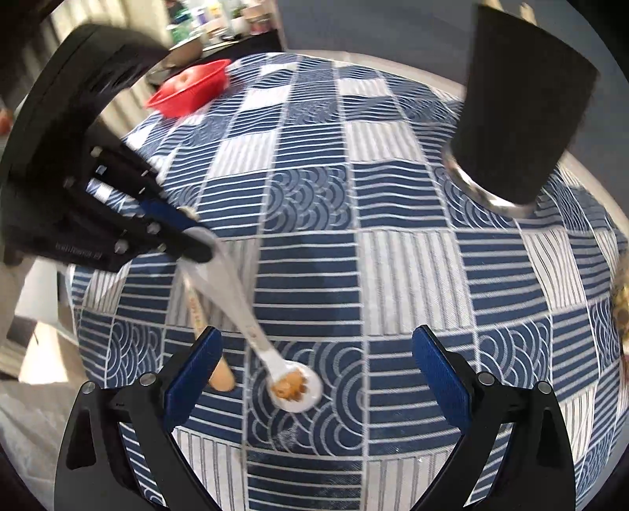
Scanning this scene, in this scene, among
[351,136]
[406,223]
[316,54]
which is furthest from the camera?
[316,54]

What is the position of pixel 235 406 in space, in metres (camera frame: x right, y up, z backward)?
(-0.049, -0.091, -0.126)

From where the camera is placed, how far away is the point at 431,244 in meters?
0.157

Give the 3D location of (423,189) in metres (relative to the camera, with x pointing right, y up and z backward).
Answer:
(0.091, 0.059, -0.180)

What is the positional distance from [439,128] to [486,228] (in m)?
0.140

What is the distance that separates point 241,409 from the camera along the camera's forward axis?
4.93 inches

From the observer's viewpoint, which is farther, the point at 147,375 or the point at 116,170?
the point at 116,170

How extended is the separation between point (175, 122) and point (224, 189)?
0.890ft

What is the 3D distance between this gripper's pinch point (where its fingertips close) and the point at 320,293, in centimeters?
2.9

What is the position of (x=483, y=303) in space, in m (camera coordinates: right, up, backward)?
(0.114, -0.029, -0.131)

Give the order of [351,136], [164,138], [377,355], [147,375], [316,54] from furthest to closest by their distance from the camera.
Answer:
[316,54] > [164,138] > [351,136] > [377,355] > [147,375]

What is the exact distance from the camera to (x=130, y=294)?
0.177 meters

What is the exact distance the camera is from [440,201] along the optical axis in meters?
0.172

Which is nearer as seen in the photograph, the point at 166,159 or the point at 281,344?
the point at 281,344

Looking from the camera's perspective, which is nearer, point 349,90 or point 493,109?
point 493,109

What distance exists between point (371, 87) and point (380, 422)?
0.385 meters

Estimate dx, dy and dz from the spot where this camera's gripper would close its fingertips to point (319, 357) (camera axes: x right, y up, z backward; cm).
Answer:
(0.2, -2.1, -0.6)

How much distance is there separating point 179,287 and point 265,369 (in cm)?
9.6

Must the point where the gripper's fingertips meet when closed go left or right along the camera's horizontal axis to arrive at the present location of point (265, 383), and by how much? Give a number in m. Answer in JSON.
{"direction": "left", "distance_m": 0.030}

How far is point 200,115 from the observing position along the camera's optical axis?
31.6 centimetres

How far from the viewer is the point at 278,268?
6.55 inches

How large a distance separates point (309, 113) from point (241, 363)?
277 millimetres

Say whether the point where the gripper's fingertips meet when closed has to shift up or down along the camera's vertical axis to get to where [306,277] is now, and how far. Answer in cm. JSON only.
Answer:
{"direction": "up", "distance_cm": 2.5}

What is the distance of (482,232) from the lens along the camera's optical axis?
15.4 cm

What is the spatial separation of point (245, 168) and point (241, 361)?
0.178 metres

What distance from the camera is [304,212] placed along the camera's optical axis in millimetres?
185

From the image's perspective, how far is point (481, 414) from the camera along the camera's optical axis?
47 mm
